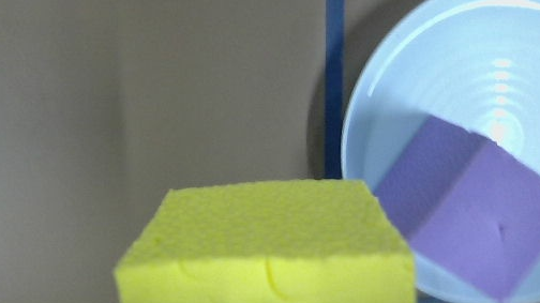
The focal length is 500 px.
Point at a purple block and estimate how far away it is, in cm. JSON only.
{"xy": [468, 206], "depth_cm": 22.7}
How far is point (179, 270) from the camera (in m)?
0.105
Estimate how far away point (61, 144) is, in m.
0.270
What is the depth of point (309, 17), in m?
0.266
